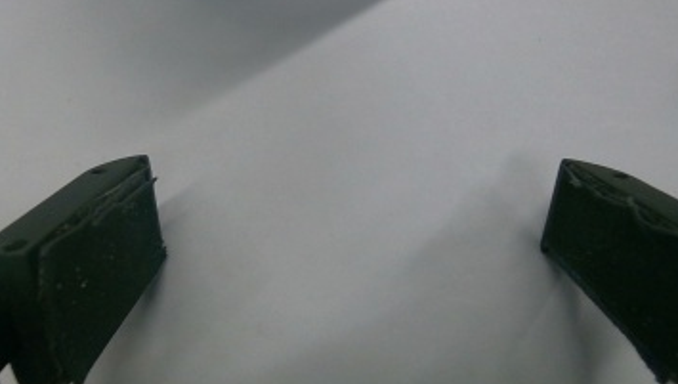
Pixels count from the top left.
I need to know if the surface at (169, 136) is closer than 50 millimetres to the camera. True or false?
false
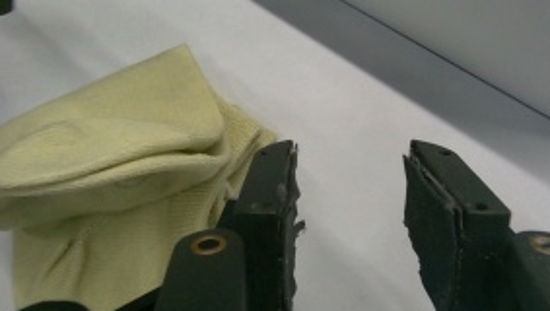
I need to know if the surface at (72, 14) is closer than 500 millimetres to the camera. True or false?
true
